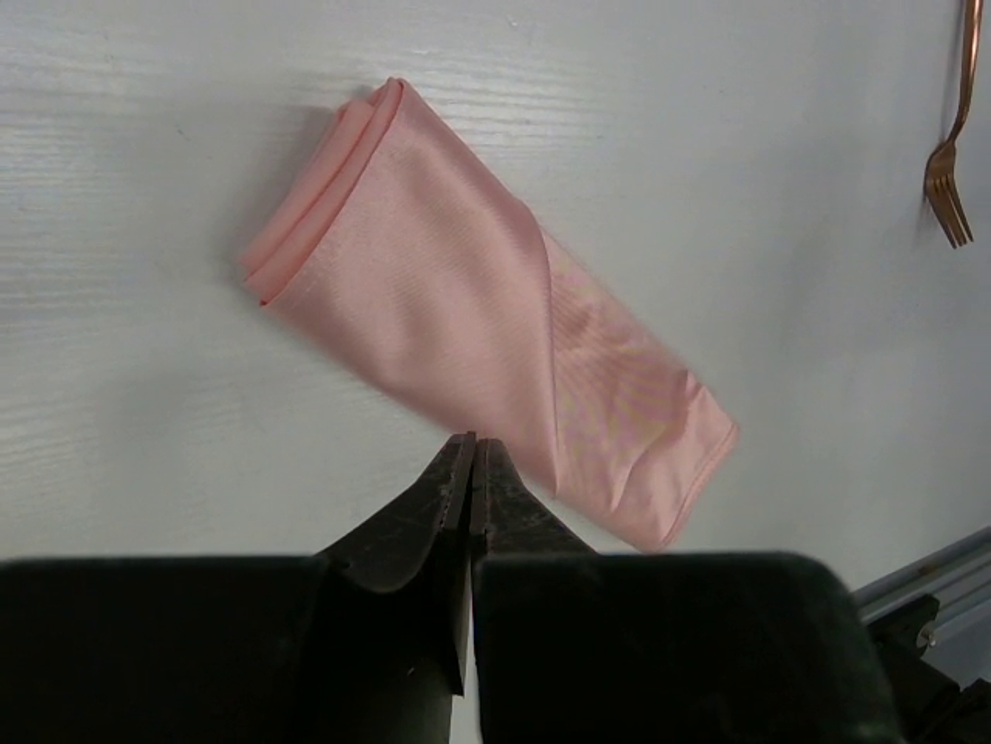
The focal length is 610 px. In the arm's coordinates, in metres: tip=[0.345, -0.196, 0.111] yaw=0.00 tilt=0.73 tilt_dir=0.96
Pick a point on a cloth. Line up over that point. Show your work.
Cloth: at (397, 254)
Going straight down, the gripper lands at: (381, 365)
Gap right in the image ≈ 0.007 m
Gap up in the image ≈ 0.039 m
Image right, in the arm's axes = (cos(yaw), sin(yaw)) = (cos(0.00), sin(0.00)) = (1.000, 0.000)
Image up, in the arm's axes = (-sin(yaw), cos(yaw)) = (0.000, 1.000)
Move = gap right × image right + gap up × image up = 0.007 × (1.000, 0.000) + 0.039 × (0.000, 1.000) = (0.007, 0.039) m
New position = tip + move = (0.345, -0.196) + (0.007, 0.039) = (0.352, -0.157) m
Length of the move = √(0.007² + 0.039²) = 0.040 m
Lined up to begin with (within 0.02 m)? 0.040 ≥ 0.02, so no
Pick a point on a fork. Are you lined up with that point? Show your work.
Fork: at (940, 185)
Going straight down, the gripper lands at: (381, 365)
Gap right in the image ≈ 0.355 m
Gap up in the image ≈ 0.059 m
Image right, in the arm's axes = (cos(yaw), sin(yaw)) = (cos(0.00), sin(0.00)) = (1.000, 0.000)
Image up, in the arm's axes = (-sin(yaw), cos(yaw)) = (0.000, 1.000)
Move = gap right × image right + gap up × image up = 0.355 × (1.000, 0.000) + 0.059 × (0.000, 1.000) = (0.355, 0.059) m
New position = tip + move = (0.345, -0.196) + (0.355, 0.059) = (0.700, -0.137) m
Length of the move = √(0.355² + 0.059²) = 0.360 m
Lined up (within 0.02 m)? 0.360 ≥ 0.02, so no
